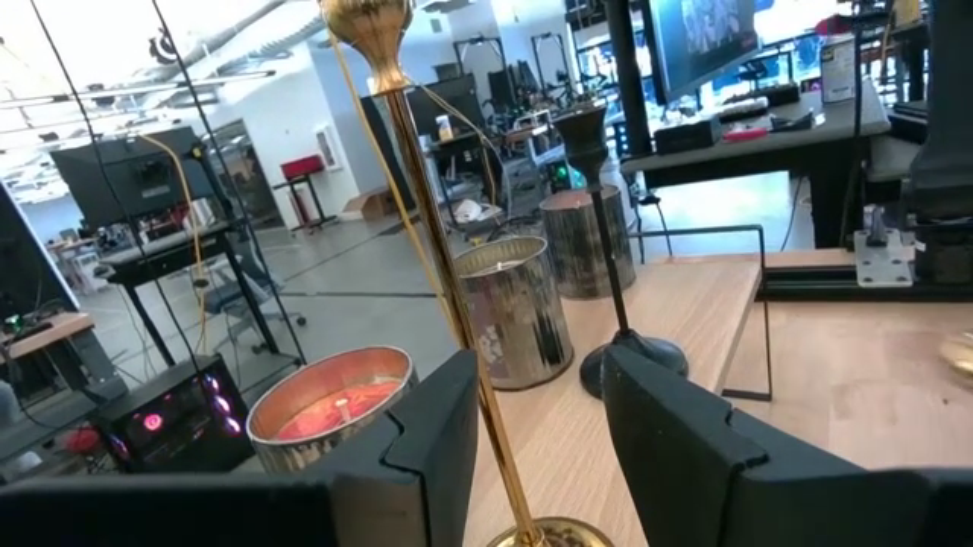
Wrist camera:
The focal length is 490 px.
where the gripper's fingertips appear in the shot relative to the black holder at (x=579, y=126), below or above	below
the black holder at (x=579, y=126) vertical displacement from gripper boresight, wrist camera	4.2 centimeters up
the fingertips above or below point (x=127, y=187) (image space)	below
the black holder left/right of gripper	right
